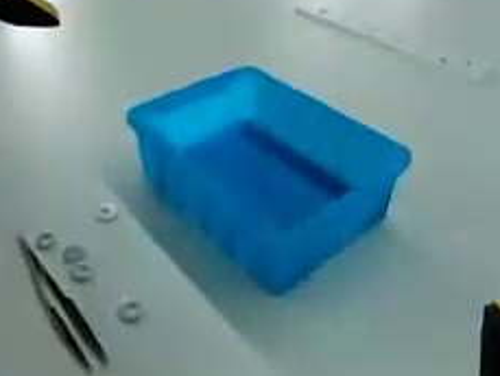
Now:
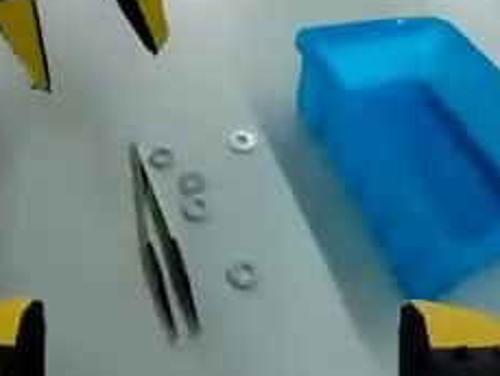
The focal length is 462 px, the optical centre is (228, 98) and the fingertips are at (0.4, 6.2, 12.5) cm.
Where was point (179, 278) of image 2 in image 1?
[81, 326]
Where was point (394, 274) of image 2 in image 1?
[253, 280]
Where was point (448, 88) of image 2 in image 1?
[270, 120]
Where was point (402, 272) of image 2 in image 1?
[258, 275]
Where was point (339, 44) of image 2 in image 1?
[165, 113]
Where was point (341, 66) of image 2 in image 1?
[170, 130]
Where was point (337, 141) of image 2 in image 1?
[178, 189]
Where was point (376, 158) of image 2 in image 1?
[214, 193]
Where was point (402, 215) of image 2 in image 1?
[244, 231]
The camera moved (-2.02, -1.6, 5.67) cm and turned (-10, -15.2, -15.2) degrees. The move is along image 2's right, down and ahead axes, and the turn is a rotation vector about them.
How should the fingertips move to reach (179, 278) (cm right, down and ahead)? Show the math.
Match in image 1: (81, 326)
Lens distortion: too large to triangulate
Depth ~ 20.4 cm
Right of the camera ~ -2.3 cm
Down from the camera ~ 8.4 cm
From the fingertips = (right, down, depth) - fingertips = (-2.3, 8.4, 20.4) - (0.4, 6.2, 12.5) = (-2.7, 2.2, 7.9) cm
Between the fingers? no
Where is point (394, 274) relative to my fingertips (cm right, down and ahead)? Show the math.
Match in image 1: (253, 280)
Lens distortion: too large to triangulate
Depth ~ 20.6 cm
Right of the camera ~ 8.1 cm
Down from the camera ~ 8.7 cm
From the fingertips = (right, down, depth) - fingertips = (8.1, 8.7, 20.6) - (0.4, 6.2, 12.5) = (7.7, 2.5, 8.1) cm
Between the fingers? no
